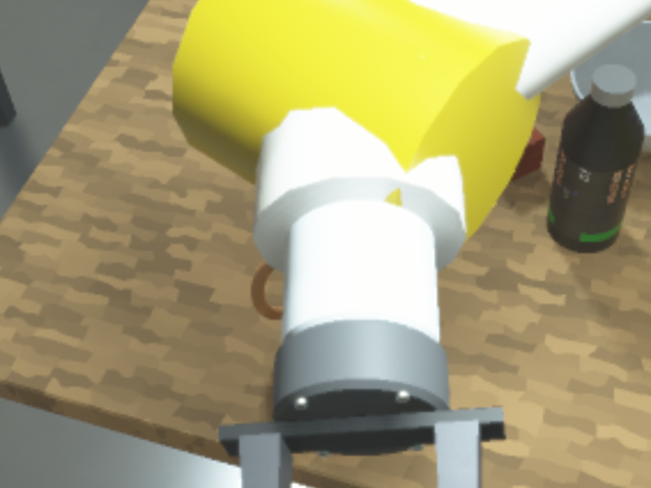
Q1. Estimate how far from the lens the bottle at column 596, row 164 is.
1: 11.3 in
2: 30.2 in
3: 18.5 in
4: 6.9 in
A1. 2: 30.2 in

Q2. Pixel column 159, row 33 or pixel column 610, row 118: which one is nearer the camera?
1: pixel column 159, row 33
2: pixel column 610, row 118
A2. 2: pixel column 610, row 118

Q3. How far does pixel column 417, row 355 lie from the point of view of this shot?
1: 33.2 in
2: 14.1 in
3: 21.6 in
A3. 2: 14.1 in

